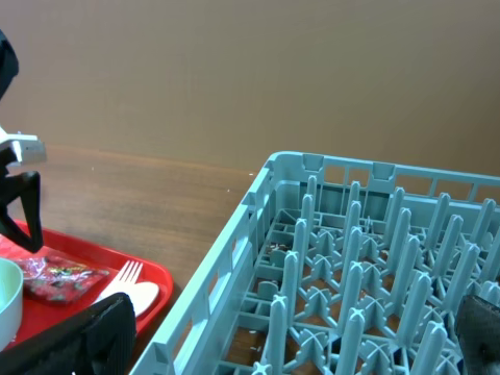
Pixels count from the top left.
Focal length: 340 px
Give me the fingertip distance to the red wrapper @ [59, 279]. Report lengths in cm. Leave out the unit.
35.2
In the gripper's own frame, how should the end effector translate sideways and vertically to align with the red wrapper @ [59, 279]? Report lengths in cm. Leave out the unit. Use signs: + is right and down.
(-24.3, 15.8)
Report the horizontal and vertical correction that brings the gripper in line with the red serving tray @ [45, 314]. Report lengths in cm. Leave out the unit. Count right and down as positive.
(-23.3, 16.6)
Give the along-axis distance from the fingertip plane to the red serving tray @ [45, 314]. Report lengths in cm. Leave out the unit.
16.0
